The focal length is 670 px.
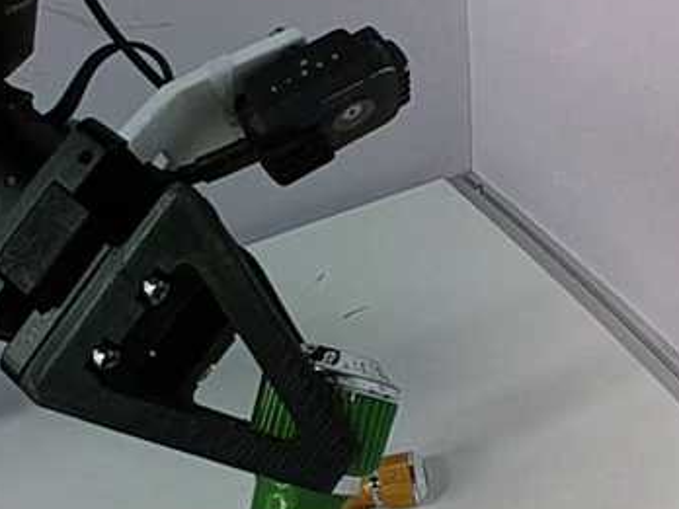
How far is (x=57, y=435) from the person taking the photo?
0.531m

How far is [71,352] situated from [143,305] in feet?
0.070

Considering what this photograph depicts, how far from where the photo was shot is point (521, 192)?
0.734 meters

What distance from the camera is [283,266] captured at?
686mm

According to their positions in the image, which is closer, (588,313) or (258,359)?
(258,359)

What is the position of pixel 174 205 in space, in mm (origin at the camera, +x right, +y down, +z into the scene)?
(-40, -12, 159)

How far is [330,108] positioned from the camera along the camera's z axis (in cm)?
19.9

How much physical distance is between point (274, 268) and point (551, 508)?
1.207 feet

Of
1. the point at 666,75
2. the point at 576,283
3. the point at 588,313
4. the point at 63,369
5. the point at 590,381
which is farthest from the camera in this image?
the point at 576,283

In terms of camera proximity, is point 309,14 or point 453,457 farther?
point 309,14

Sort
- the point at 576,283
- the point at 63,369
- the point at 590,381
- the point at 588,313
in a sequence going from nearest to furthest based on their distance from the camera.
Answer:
the point at 63,369 < the point at 590,381 < the point at 588,313 < the point at 576,283

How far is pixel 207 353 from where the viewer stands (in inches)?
7.48

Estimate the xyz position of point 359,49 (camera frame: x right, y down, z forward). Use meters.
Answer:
(0.007, -0.061, 0.196)

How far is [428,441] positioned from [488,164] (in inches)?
15.54

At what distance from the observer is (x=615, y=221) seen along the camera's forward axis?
592mm

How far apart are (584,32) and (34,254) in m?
0.523

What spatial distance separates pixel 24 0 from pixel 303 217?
566 mm

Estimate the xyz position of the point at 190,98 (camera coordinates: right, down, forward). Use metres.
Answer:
(-0.045, -0.048, 0.198)

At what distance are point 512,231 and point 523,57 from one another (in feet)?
0.606

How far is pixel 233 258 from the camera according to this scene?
162 mm

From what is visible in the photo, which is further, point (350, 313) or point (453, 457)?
point (350, 313)

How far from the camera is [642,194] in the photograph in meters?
0.544

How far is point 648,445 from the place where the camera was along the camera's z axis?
465 mm
